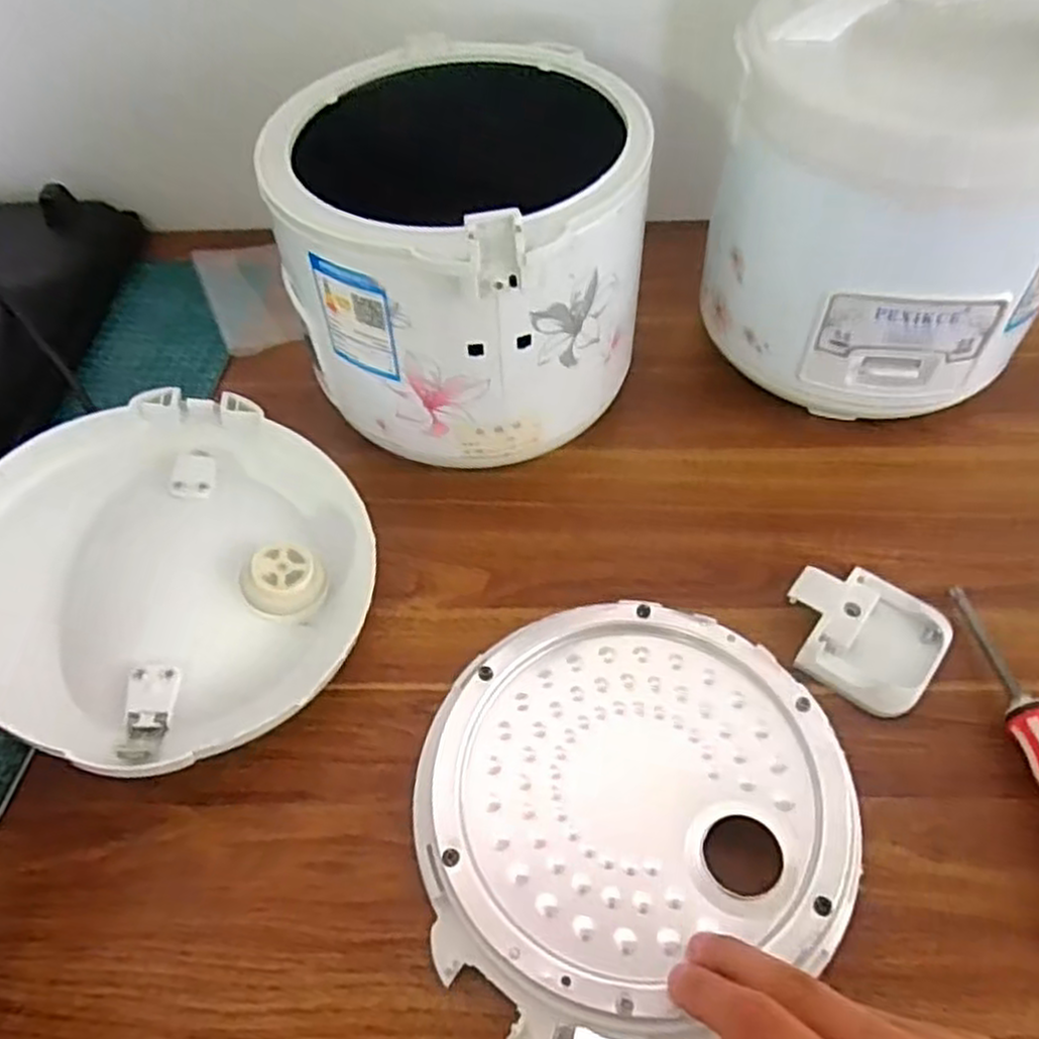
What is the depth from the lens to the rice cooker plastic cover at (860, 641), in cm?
40.8
